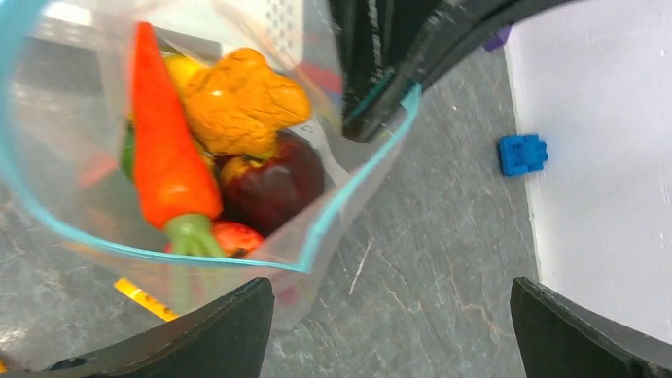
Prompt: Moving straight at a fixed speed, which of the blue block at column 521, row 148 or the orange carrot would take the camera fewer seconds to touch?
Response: The orange carrot.

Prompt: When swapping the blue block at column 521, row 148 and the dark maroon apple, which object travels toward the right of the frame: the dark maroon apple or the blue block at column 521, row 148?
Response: The dark maroon apple.

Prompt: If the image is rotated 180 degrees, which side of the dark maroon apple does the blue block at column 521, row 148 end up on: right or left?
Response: Left.

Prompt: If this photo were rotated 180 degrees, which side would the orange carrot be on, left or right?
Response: Right.

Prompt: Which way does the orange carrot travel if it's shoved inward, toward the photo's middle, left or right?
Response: Right.

